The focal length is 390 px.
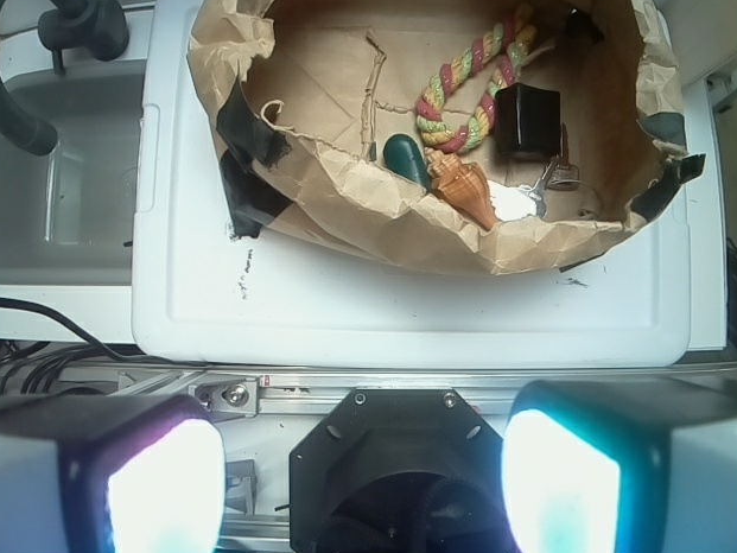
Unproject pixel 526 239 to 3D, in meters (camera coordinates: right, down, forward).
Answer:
(0.076, -0.018, 0.189)

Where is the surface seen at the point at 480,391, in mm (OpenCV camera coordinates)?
(80, 82, 280)

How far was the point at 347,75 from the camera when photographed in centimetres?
28.7

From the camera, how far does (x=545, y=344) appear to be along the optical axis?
0.929ft

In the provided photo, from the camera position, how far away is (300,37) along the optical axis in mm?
287

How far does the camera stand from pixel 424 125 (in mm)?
281

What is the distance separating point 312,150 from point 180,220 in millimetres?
155

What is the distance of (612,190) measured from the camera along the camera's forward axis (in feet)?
0.88

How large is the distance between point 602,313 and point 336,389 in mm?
202

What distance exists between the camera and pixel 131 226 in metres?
0.28

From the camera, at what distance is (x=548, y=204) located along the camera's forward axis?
11.25 inches

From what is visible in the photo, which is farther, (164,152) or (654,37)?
(164,152)

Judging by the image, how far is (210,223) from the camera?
10.98 inches

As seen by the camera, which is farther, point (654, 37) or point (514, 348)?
point (514, 348)

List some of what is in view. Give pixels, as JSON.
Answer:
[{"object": "black hexagonal plate", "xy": [394, 464]}]

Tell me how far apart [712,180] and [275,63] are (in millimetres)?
354

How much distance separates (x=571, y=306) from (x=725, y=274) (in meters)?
0.14
